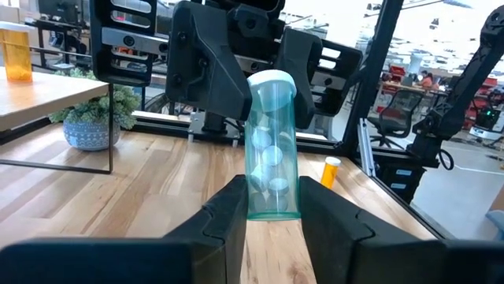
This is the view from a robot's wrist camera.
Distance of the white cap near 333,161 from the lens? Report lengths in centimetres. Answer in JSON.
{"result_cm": 47.5}
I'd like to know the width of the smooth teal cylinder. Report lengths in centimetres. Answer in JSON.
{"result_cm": 2.3}
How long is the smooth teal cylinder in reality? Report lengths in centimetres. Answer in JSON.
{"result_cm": 6.5}
